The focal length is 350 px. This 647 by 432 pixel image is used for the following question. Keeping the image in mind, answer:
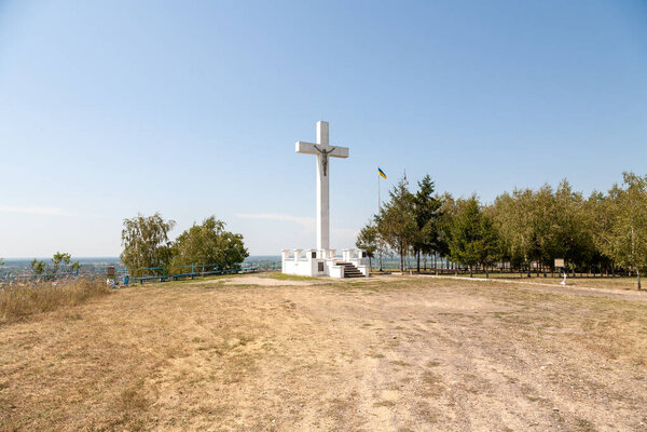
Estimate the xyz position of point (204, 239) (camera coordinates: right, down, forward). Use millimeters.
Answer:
(-11184, 2176, 32781)

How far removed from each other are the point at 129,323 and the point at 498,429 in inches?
386

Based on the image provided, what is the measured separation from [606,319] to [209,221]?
1222 inches

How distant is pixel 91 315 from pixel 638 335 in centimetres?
1556

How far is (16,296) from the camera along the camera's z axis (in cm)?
1191

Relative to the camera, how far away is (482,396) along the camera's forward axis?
5.25m

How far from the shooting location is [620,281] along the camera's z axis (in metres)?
25.9

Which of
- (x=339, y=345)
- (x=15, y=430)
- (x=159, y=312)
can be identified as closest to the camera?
(x=15, y=430)

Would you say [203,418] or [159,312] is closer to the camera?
[203,418]

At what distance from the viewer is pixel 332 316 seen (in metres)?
11.4

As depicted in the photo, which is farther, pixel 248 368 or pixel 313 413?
pixel 248 368

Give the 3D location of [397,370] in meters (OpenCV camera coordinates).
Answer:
(1.35, 2.82, 6.38)

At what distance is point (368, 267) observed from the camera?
27328 millimetres

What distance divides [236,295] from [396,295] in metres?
7.46

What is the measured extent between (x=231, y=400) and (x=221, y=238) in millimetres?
29458

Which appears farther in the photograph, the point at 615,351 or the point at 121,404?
the point at 615,351

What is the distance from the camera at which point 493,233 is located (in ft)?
85.0

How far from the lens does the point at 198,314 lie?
11.5m

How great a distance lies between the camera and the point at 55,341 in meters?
8.09

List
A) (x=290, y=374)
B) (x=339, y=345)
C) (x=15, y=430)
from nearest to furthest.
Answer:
(x=15, y=430)
(x=290, y=374)
(x=339, y=345)

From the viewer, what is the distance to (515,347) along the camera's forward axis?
7738mm

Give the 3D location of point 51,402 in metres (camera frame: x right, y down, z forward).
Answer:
(-4.00, 2.74, 5.14)

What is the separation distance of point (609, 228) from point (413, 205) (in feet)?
56.8
